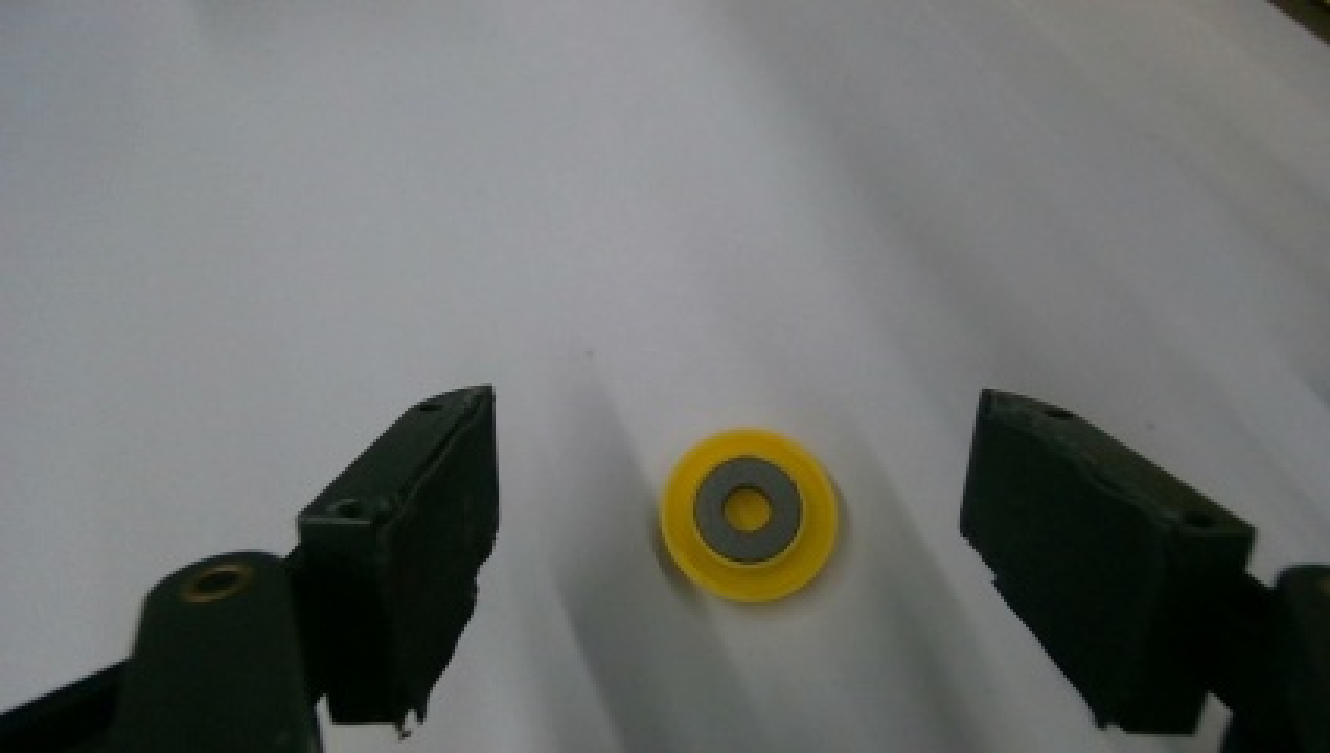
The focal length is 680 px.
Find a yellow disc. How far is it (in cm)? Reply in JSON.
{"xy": [744, 582], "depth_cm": 11.3}
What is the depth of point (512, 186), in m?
0.16
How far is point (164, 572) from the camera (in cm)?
12.5
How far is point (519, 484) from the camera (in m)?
0.13
